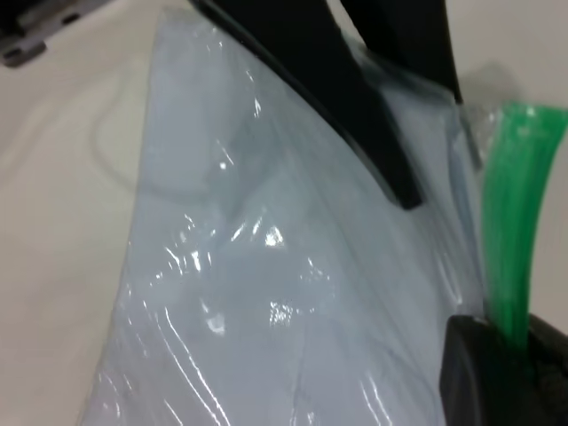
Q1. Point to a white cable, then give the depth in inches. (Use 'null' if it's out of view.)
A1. null

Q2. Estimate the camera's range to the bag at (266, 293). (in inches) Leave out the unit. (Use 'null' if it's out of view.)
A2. 10.1

